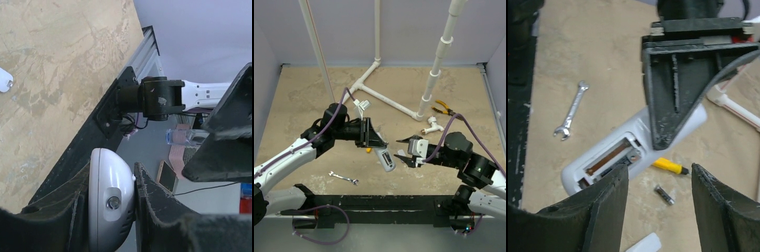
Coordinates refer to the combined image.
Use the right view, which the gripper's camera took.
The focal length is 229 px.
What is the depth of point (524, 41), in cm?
41.7
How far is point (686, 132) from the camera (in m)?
0.21
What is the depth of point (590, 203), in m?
0.08
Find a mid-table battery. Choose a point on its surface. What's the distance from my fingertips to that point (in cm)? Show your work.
Where the fingertips would meet: at (660, 169), depth ~ 14.8 cm
Mid-table battery: at (664, 194), depth ~ 40.5 cm
Ahead = object depth - fingertip depth = 40.5 - 14.8 = 25.7 cm
Right of the fingertips ~ 0.4 cm
Down from the fingertips ~ 9.1 cm
Distance = sqrt(ahead**2 + right**2 + down**2) = sqrt(25.7**2 + 0.4**2 + 9.1**2) = 27.3 cm
